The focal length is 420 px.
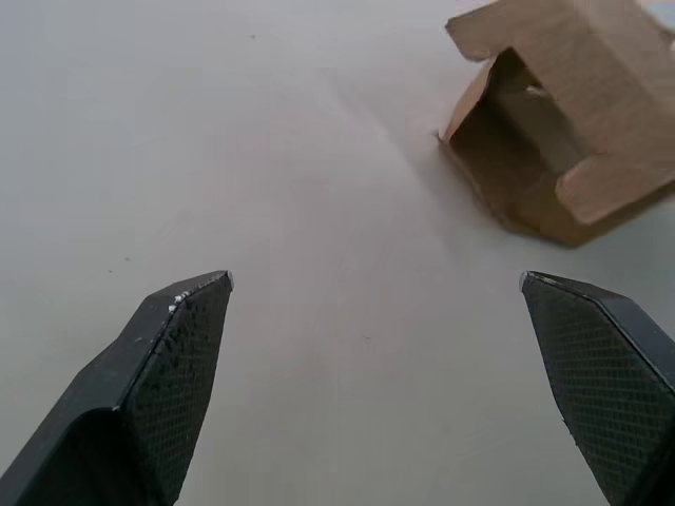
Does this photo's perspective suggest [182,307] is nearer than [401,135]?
Yes

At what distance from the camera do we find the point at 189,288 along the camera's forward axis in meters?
0.08

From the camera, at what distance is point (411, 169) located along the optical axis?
8.10 inches

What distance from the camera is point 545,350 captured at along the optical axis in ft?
0.30

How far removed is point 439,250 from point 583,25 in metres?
0.11

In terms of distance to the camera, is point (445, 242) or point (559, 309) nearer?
point (559, 309)

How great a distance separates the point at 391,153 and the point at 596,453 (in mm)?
162

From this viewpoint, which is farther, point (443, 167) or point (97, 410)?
point (443, 167)

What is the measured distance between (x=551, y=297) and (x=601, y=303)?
16 mm

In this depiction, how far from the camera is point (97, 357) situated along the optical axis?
0.201 ft

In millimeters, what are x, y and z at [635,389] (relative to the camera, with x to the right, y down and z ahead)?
(45, 21, 61)

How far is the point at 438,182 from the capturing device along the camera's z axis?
20.6cm

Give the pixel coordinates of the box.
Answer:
(565,115)

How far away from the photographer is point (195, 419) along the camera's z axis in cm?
7.6

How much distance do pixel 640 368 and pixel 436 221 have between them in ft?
0.44

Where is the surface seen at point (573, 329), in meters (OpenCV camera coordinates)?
(0.045, 0.015, 0.079)

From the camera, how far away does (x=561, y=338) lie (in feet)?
0.28

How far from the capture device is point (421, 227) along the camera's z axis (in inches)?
7.34
